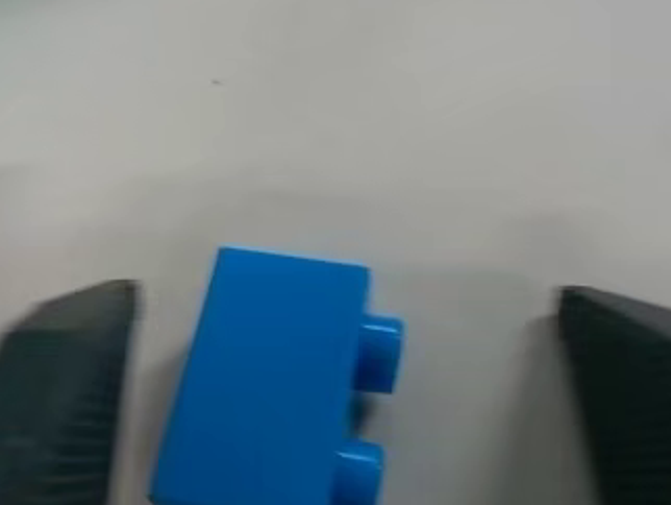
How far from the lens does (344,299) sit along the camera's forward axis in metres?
0.103

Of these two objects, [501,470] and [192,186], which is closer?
[501,470]

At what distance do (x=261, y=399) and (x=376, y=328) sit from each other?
1.7 cm

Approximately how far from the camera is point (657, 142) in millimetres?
123

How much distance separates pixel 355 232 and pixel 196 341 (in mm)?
32

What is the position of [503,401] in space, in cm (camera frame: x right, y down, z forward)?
(2.1, 1.9, 10.6)

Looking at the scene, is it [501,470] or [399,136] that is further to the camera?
[399,136]

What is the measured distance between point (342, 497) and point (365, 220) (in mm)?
44

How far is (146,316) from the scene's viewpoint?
0.389 ft

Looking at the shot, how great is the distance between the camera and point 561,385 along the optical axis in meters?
0.107

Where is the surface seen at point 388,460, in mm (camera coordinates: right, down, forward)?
(7, 26, 104)

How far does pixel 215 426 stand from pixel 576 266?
54 mm

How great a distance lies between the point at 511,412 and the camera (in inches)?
4.16

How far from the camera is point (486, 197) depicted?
0.399ft

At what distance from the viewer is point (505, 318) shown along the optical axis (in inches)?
4.42

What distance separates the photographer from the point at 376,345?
10.2 centimetres
